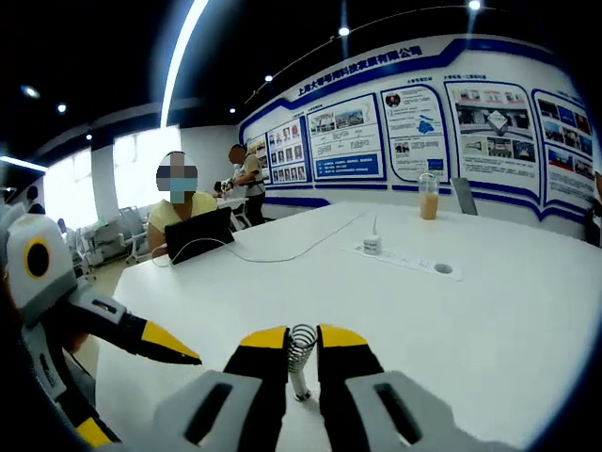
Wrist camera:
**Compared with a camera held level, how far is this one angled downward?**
15 deg

